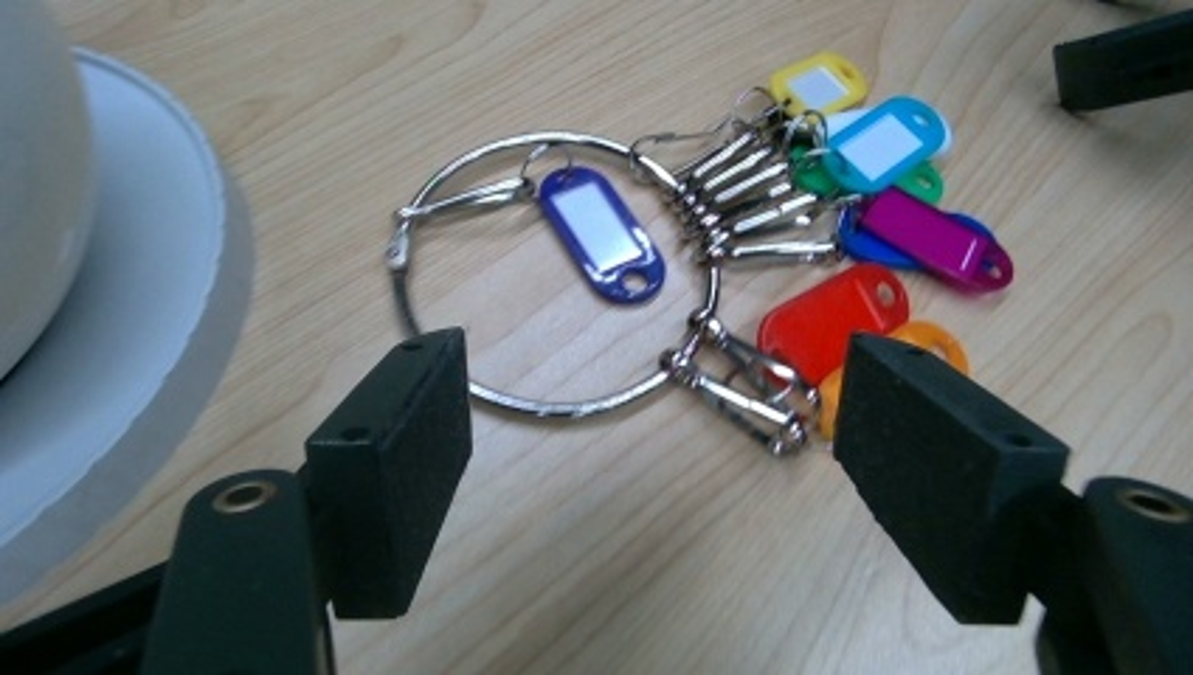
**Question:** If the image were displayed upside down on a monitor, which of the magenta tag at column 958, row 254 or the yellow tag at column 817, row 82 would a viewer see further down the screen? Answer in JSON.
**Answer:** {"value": "the yellow tag"}

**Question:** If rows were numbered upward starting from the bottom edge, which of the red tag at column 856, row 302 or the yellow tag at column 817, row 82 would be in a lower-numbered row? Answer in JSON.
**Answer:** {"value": "the red tag"}

